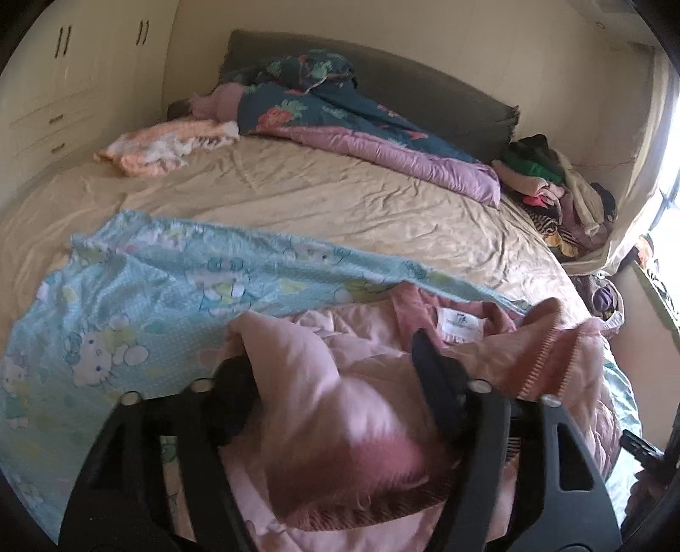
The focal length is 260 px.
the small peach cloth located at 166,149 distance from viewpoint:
598 mm.
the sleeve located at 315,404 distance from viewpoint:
82 mm.
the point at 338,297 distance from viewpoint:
351 mm.
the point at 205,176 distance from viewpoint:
578 mm.
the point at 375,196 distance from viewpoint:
711 mm.
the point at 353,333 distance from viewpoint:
285 mm.
